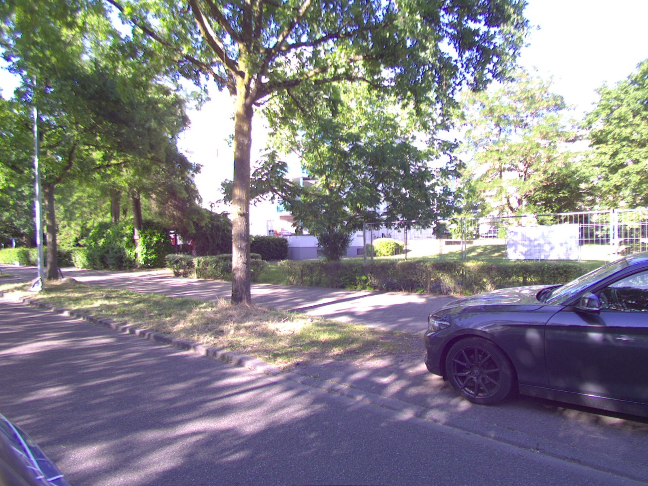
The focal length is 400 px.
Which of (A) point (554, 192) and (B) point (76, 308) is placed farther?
(A) point (554, 192)

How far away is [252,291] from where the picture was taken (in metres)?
8.06

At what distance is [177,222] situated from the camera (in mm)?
24368

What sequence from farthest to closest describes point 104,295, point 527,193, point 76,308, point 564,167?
point 527,193, point 564,167, point 104,295, point 76,308

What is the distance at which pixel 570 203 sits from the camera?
25146 millimetres

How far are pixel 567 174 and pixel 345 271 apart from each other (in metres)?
19.8

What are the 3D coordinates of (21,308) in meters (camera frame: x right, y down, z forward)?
(-8.69, 1.82, 12.08)

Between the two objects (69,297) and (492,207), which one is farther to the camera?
(492,207)

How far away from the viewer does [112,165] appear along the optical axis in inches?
726

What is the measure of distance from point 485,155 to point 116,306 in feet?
71.6

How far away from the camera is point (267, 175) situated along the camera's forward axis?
1498cm

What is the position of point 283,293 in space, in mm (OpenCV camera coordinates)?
(-1191, 1483, 12183)

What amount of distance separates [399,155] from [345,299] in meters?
8.07

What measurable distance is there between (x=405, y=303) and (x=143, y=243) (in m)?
18.9

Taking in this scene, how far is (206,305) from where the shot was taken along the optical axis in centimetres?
972

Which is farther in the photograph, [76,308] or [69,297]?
[69,297]

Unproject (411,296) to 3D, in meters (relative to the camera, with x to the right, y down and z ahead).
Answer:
(2.25, 1.34, 10.29)

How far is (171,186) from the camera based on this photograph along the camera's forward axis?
2227 cm

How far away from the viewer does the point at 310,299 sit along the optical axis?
10820 mm

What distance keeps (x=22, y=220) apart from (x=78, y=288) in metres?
58.8

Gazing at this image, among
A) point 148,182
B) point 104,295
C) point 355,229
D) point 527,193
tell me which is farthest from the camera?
point 527,193

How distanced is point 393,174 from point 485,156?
10512 mm

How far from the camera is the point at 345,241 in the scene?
54.4 feet
